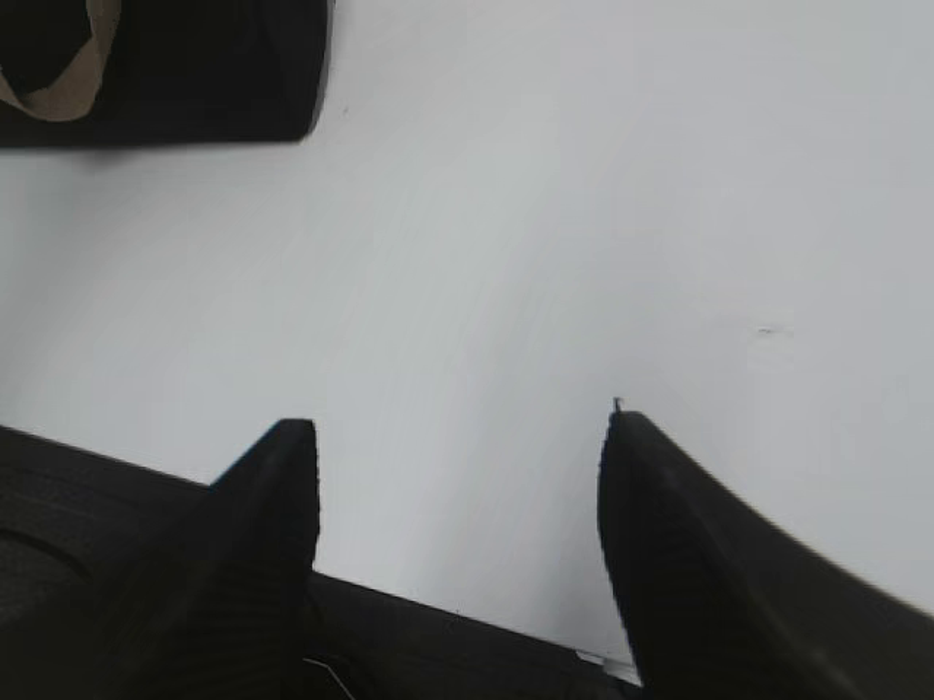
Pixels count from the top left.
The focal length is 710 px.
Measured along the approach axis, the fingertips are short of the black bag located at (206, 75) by 31.9 cm.
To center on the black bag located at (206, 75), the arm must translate left.
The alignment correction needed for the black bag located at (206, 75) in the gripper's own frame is 13.4 cm left and 3.4 cm up.
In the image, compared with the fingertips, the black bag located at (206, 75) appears higher.
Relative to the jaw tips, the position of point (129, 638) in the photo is lower.
